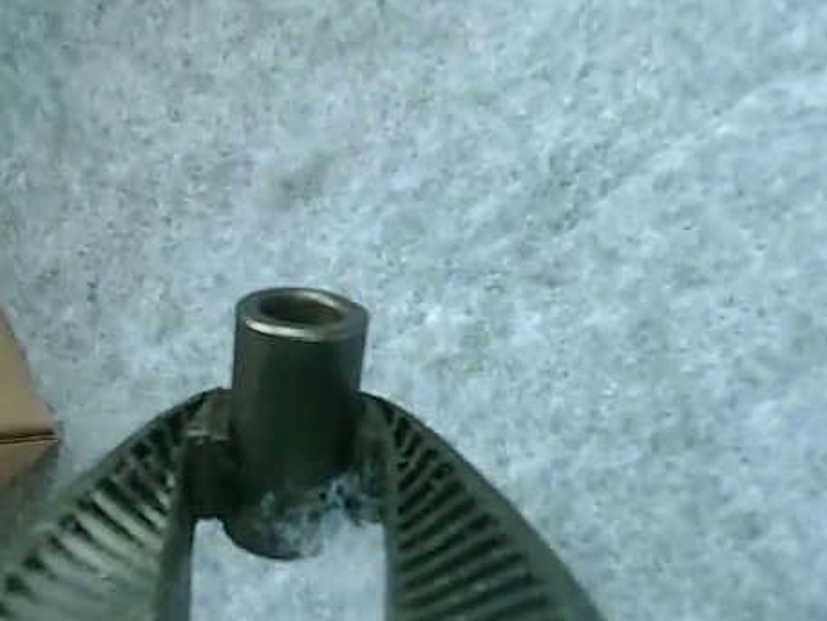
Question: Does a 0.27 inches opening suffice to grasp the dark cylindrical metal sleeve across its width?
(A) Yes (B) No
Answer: (B) No

